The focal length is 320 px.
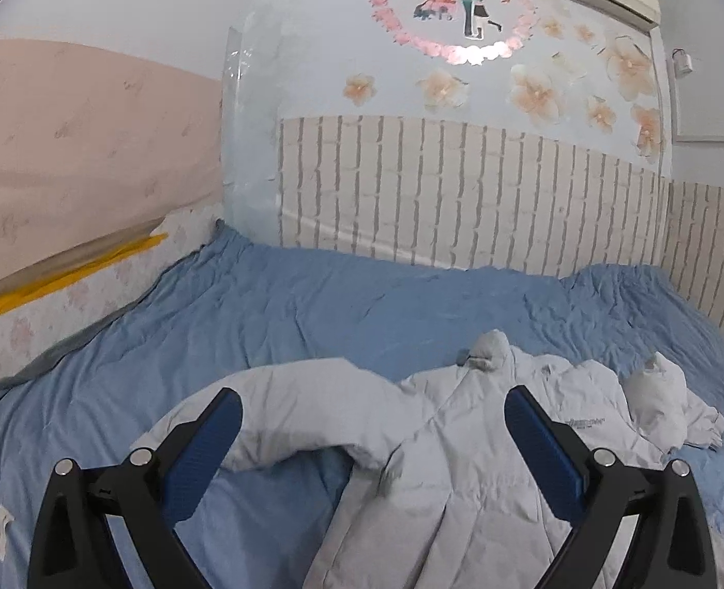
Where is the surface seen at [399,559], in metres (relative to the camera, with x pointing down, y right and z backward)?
(0.237, 0.031, -0.213)

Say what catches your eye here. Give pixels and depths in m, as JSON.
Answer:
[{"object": "pale grey padded jacket", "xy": [455, 468], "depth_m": 0.285}]

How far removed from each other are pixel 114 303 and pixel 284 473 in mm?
815

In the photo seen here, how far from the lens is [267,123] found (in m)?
1.237

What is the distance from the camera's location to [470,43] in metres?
0.974

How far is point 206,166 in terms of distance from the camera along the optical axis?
1139 millimetres

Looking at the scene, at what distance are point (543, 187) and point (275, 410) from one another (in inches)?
50.71

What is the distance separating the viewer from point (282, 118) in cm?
122.3

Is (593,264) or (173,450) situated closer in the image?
(173,450)

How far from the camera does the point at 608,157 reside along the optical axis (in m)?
1.009

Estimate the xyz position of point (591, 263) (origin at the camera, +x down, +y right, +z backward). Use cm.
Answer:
(-15.0, 104.6, -118.1)

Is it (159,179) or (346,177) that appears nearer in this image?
(159,179)

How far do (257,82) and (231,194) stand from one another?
551 mm

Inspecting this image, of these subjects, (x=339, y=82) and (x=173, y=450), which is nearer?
(x=173, y=450)

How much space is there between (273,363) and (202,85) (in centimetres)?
115.0

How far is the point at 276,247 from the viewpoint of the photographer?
1317mm

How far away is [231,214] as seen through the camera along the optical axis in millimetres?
1371

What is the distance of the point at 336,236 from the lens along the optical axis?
134.6 centimetres
